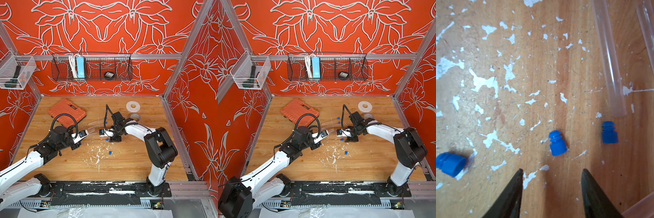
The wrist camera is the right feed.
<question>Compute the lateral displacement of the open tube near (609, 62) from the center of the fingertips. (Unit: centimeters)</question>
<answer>right 6.5 centimeters</answer>
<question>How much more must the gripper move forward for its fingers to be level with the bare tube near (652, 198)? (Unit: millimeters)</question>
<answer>~24 millimeters</answer>
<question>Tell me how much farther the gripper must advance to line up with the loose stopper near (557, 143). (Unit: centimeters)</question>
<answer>~3.2 centimeters</answer>
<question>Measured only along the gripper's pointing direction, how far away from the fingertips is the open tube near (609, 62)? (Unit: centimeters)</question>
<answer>~8.6 centimeters</answer>
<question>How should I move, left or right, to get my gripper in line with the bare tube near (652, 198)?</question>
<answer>right</answer>
